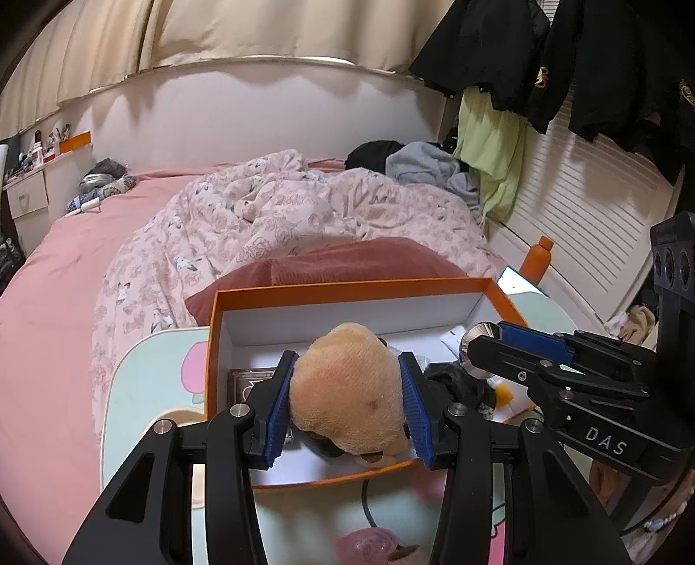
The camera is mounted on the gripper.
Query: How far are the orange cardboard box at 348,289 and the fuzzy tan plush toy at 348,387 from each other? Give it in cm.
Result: 11.0 cm
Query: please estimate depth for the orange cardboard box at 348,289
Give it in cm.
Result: 19.7 cm
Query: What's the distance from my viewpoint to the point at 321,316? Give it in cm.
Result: 20.7 cm
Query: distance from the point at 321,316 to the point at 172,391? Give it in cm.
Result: 13.7 cm
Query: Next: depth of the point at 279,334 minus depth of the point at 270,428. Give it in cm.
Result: 13.7 cm
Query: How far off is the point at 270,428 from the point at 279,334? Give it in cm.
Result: 14.0 cm
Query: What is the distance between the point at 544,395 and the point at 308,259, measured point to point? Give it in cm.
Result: 24.8 cm
